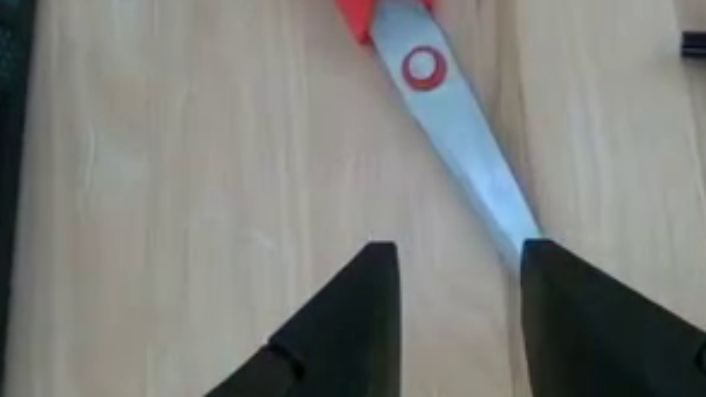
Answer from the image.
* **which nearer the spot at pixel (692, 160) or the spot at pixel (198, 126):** The spot at pixel (692, 160)
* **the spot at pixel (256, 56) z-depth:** 21.2 cm
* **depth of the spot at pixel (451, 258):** 18.8 cm
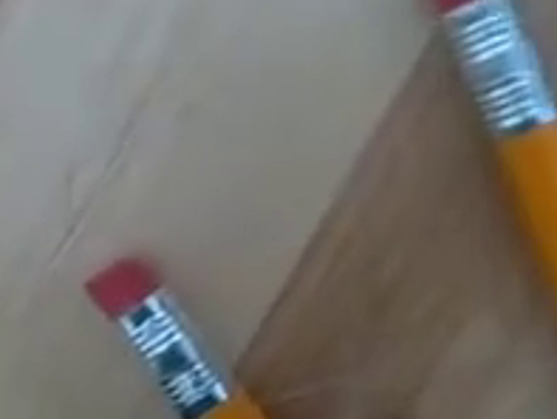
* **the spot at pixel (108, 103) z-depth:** 7.7 cm
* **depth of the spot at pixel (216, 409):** 8.0 cm
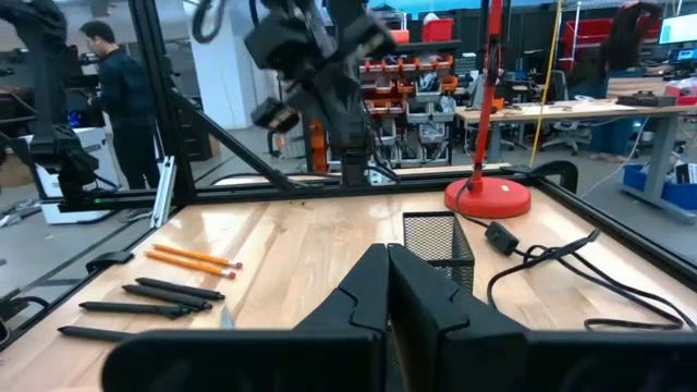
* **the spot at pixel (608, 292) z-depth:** 37.9 cm
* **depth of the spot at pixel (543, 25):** 349.3 cm
